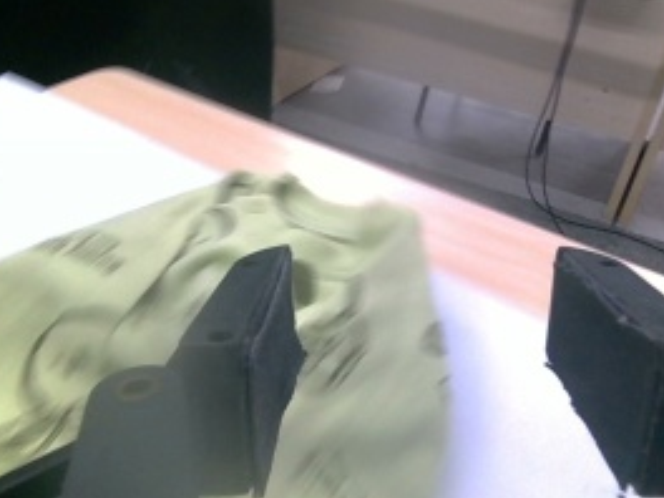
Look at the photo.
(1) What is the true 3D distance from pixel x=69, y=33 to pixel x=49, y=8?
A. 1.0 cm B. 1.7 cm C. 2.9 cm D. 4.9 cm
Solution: D. 4.9 cm
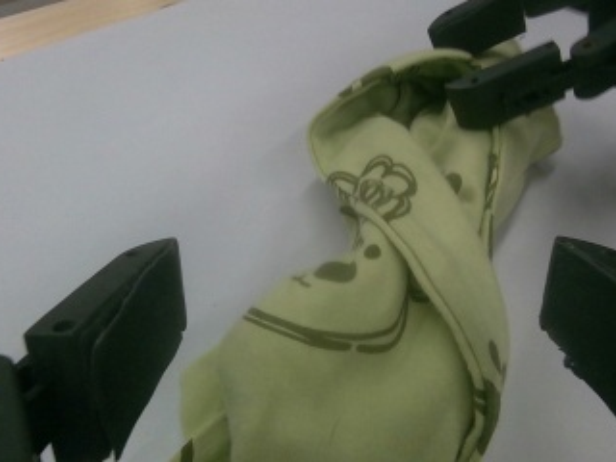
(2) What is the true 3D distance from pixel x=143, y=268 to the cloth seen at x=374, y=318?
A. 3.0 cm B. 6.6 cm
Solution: B. 6.6 cm
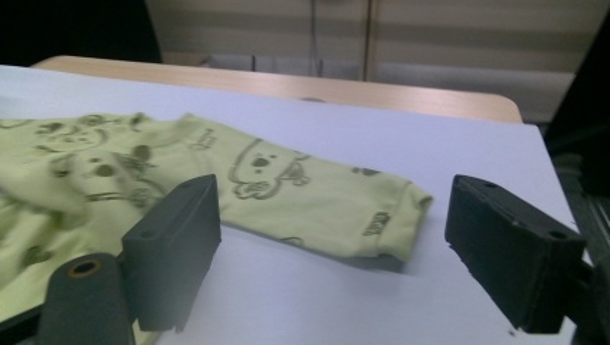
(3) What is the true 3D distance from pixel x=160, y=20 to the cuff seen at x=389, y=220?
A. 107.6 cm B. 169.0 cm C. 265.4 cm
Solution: B. 169.0 cm
